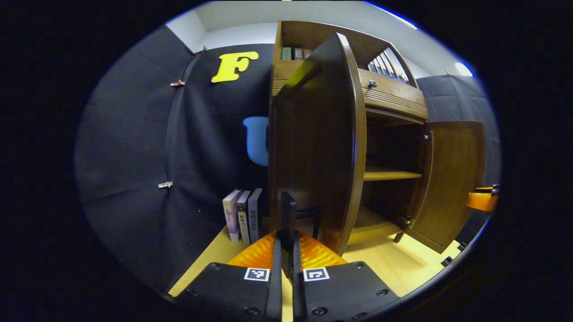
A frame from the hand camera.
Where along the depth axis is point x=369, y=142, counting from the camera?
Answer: 0.695 m
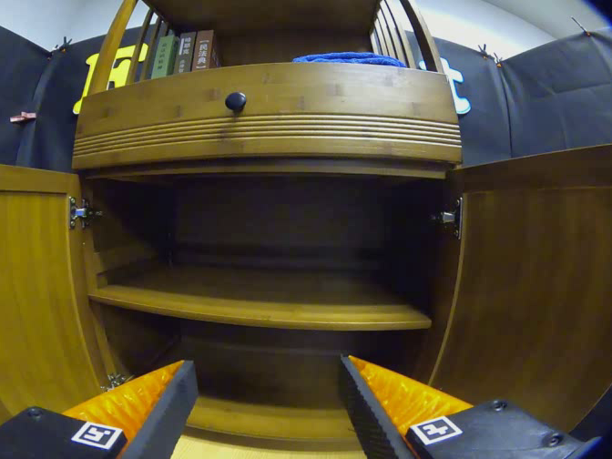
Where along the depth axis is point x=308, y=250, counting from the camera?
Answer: 0.704 m
